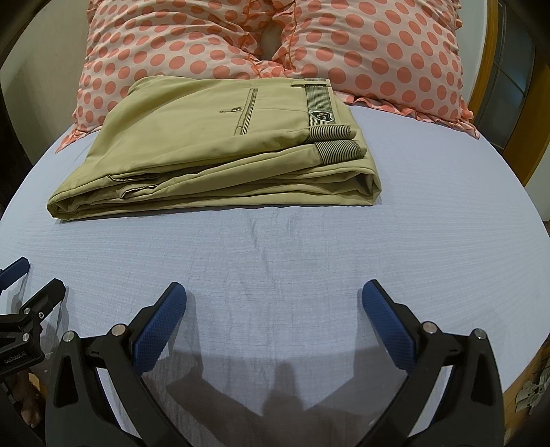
If I'm looking through this camera, how far away is the surface at (420, 209)? A rough figure will do.
Answer: About 15 cm from the camera.
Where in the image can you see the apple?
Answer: I can't see the apple here.
Estimate depth: the surface at (327, 287). A rough figure will do.
Answer: The camera is 12 cm from the surface at (327, 287).
Depth to the blue sheet at (429, 241), please. A rough figure will do.
Answer: Roughly 13 cm from the viewpoint.
Estimate the true distance between the surface at (349, 101) and the pants at (220, 151). A rough figure will do.
Answer: roughly 26 cm
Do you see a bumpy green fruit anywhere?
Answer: No.
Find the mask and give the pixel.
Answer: The camera can't see the mask from here.
